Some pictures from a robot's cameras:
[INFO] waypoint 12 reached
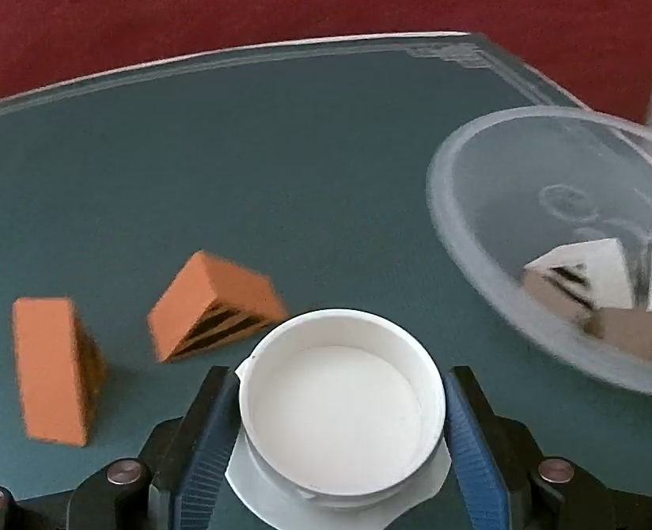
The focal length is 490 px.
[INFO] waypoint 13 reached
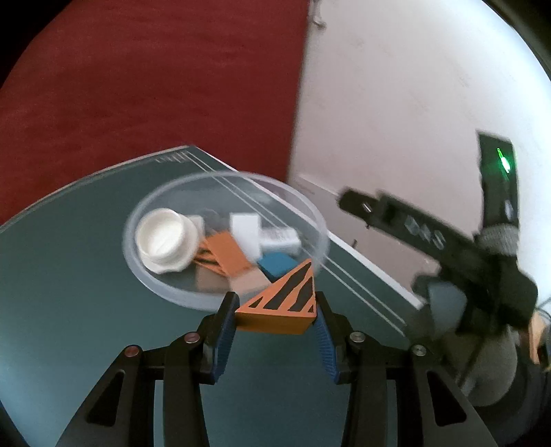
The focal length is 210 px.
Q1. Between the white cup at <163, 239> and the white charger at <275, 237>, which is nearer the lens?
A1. The white cup is closer.

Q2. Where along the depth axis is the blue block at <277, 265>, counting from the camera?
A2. Its depth is about 21.9 centimetres.

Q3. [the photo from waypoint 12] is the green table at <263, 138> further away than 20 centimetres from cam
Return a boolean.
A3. true

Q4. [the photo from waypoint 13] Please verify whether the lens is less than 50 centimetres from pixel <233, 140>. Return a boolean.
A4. false

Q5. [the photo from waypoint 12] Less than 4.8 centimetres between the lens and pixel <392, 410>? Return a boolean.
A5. false

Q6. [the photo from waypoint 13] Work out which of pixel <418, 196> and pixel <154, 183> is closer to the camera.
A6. Going with pixel <154, 183>.

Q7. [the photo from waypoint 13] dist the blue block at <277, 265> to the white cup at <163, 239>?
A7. I get 12.7 centimetres.

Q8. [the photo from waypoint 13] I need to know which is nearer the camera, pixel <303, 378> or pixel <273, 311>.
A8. Looks like pixel <273, 311>.

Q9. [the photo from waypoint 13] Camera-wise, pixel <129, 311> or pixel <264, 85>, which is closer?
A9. Pixel <129, 311> is nearer the lens.

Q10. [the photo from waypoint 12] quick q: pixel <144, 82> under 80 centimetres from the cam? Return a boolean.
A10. true

